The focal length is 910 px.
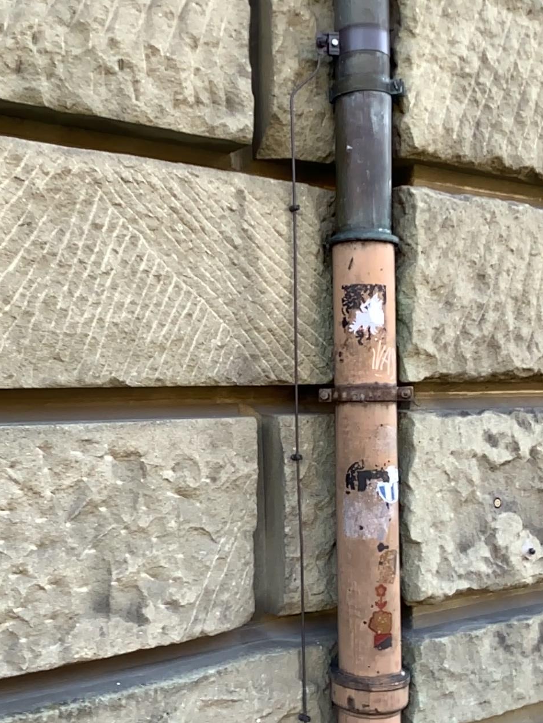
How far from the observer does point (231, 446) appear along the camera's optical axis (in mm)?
1894

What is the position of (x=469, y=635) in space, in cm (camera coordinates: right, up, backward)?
(45, -63, -206)

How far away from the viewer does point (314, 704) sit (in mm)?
1979

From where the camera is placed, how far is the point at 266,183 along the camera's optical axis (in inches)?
77.0

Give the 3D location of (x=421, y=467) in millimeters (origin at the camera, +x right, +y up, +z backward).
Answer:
(329, -233, -1984)

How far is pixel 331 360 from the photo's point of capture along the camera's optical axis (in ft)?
6.58

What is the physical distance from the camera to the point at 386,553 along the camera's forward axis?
6.28 ft

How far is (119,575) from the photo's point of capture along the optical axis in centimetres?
172

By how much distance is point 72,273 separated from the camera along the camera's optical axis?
1693mm

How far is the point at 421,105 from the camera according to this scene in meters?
2.04

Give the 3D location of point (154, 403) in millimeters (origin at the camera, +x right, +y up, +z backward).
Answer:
(-237, -84, -1845)

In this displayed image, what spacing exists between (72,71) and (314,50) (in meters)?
0.60

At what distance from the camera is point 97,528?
66.9 inches

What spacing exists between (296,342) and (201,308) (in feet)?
0.83

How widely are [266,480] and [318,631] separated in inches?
15.4

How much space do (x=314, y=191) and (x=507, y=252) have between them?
0.51 m

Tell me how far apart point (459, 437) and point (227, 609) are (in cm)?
65
